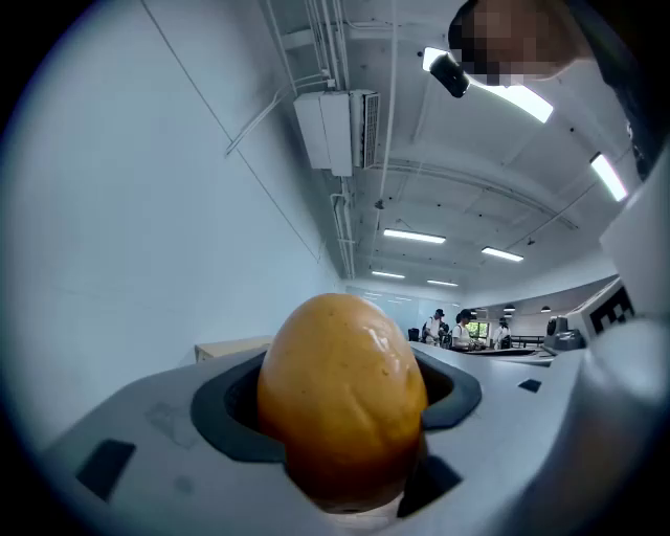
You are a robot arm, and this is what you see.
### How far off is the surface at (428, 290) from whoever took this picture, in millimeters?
5127 mm or so.

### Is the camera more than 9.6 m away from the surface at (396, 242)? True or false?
False

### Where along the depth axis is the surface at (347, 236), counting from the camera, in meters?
Roughly 3.104 m.

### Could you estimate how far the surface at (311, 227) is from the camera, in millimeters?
The depth is 2468 mm.

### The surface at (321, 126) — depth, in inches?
45.4 in or so.

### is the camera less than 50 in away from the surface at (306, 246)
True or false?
False

